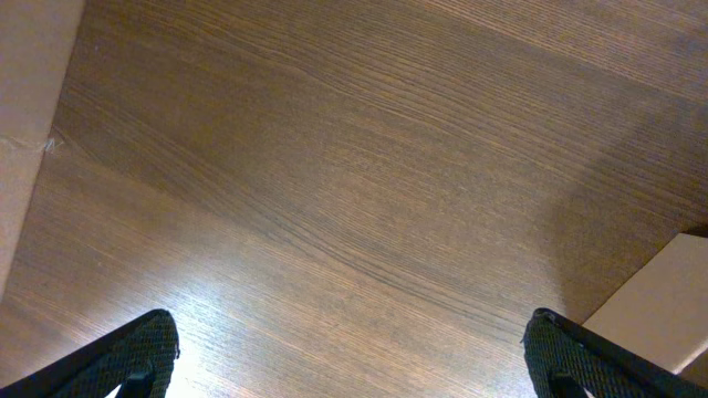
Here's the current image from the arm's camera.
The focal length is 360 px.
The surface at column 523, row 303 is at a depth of 35 cm.
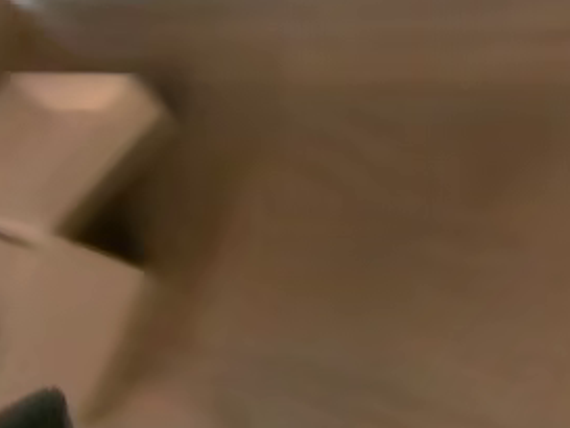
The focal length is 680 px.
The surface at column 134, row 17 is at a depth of 81 cm.
